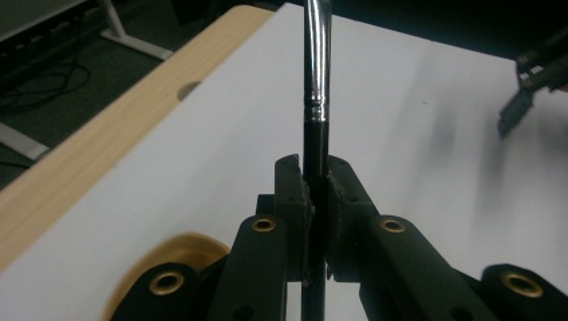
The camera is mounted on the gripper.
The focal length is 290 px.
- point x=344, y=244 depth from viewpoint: 8 cm.
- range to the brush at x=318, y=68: 9 cm.
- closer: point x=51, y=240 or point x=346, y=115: Point x=51, y=240.
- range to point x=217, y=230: 26 cm.
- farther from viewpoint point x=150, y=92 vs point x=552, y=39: Point x=150, y=92.
